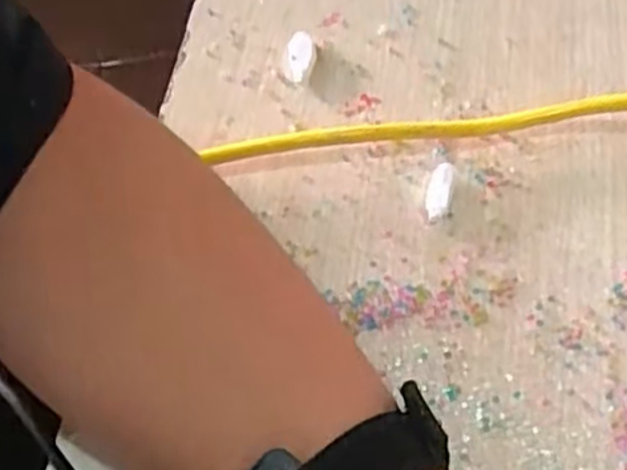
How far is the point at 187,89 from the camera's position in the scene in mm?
377

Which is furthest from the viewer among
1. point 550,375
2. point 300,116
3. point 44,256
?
point 300,116

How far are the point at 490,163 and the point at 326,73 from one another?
8.4cm

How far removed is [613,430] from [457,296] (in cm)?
7.5

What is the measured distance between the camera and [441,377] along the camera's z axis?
1.063ft

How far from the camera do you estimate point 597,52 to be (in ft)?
1.308

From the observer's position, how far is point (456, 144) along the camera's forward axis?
0.364 metres

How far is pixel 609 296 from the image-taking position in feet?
1.118

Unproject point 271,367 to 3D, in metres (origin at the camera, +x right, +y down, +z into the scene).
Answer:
(-0.013, 0.041, 0.263)

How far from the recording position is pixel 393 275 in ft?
1.119

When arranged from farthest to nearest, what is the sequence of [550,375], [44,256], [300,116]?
[300,116] → [550,375] → [44,256]

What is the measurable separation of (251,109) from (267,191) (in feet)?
0.139

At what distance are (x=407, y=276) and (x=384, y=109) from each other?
82mm

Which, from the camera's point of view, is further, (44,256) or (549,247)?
(549,247)

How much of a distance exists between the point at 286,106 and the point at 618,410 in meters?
0.185

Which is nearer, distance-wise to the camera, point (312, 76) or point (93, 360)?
point (93, 360)

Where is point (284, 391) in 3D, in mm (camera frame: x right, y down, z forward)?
(-9, 48, 263)

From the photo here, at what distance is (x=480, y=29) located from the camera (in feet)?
1.313

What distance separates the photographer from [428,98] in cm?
38.4

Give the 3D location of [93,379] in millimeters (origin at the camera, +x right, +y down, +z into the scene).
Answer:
(-71, 46, 272)

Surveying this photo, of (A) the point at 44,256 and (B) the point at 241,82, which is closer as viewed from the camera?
(A) the point at 44,256

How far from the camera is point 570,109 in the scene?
14.27 inches

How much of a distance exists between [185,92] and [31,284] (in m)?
0.142
